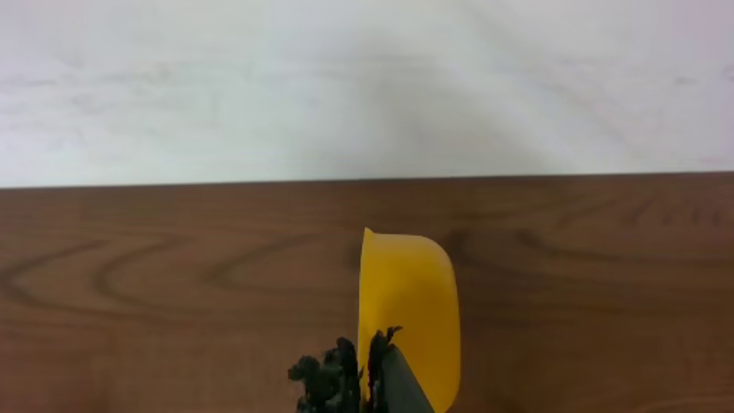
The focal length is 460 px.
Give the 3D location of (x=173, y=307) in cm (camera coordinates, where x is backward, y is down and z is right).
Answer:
(-40.6, 9.1, -17.4)

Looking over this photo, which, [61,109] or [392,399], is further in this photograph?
[61,109]

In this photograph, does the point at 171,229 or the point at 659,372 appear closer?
the point at 659,372

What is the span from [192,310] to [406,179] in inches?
9.77

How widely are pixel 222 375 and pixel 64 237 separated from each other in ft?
0.716

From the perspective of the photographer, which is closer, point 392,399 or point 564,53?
point 392,399

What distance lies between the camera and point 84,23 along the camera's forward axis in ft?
1.067

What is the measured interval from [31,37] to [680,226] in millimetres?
596

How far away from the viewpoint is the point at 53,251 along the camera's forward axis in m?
0.433

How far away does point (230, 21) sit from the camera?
0.333m

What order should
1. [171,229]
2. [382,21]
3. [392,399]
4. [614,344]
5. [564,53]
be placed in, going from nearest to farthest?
[392,399], [382,21], [564,53], [614,344], [171,229]

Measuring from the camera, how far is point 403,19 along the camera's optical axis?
1.115 ft

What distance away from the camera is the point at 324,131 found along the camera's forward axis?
429 mm

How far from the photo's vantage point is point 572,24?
1.155 feet

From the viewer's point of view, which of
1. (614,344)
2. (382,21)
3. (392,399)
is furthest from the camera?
(614,344)

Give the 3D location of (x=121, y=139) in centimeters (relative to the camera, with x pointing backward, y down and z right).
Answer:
(-42.3, -6.2, -22.9)

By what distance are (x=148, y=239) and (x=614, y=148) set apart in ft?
1.552

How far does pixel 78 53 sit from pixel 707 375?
1.873 feet

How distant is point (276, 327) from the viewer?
39.9 cm

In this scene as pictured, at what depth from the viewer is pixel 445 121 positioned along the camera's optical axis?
428mm

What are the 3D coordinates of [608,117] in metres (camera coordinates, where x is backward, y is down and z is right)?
(-0.435, -0.083, 0.224)

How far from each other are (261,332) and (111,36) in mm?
262

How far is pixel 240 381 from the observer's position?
1.226 feet
